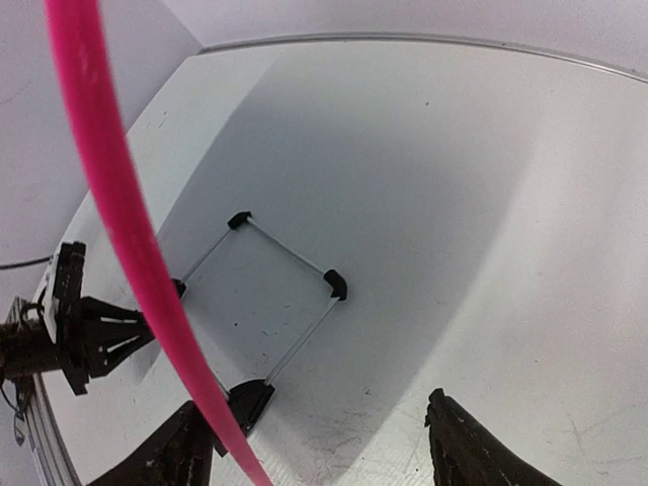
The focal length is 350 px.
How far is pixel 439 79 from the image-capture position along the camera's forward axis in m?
0.31

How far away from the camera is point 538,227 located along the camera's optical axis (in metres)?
0.21

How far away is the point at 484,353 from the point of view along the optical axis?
0.20 meters

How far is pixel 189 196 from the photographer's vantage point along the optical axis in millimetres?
424

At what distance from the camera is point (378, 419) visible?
8.34 inches

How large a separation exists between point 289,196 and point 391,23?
0.922 feet

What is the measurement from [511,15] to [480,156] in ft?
0.61

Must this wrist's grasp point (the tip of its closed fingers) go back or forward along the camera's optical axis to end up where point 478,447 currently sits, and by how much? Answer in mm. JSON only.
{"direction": "back", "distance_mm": 32}

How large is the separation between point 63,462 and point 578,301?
626 millimetres

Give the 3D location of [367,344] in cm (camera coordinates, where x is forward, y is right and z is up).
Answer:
(23.9, 3.6, -7.1)

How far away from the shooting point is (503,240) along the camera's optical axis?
0.22m

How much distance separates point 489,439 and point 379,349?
0.562 ft

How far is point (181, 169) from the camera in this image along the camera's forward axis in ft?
1.52

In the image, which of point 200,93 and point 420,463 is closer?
point 420,463

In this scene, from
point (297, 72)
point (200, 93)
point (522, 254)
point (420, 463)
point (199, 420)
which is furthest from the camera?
point (200, 93)

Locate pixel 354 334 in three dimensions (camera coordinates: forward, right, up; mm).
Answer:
(247, 28, -66)

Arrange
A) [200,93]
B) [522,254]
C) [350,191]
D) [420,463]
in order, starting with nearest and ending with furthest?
[420,463], [522,254], [350,191], [200,93]

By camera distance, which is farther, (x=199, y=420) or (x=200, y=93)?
(x=200, y=93)

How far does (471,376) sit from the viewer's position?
19.6 cm

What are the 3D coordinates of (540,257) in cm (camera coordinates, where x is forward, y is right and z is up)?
(20.3, 15.1, -0.9)

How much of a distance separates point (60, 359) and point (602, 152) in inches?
19.72

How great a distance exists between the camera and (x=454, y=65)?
310 mm

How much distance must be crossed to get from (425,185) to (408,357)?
135 mm

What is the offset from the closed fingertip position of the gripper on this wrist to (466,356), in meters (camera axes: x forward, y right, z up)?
(0.109, 0.094, -0.021)

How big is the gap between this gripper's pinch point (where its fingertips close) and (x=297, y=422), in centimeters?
16.6

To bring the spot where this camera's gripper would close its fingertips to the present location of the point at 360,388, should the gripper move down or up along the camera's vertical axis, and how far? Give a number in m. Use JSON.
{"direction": "down", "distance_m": 0.049}

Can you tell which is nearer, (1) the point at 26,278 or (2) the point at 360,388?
(2) the point at 360,388
